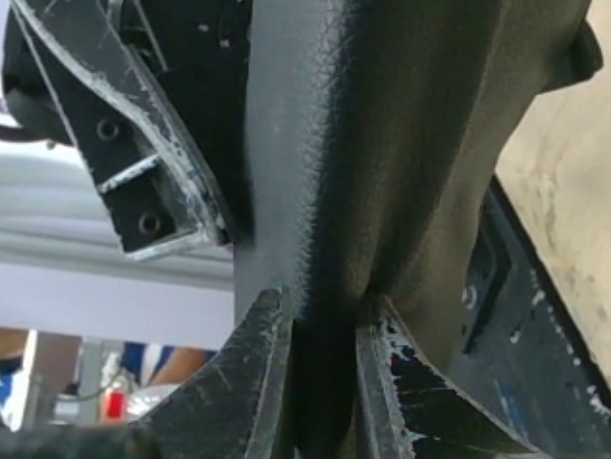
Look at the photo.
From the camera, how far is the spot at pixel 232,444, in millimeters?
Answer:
81 mm.
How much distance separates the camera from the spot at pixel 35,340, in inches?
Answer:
53.4 in.
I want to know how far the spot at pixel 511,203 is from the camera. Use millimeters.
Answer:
481 mm.
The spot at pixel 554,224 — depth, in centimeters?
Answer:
42.3 cm.
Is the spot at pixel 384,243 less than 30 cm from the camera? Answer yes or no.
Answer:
Yes.
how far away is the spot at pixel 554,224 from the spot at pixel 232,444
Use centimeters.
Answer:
36.9 cm.
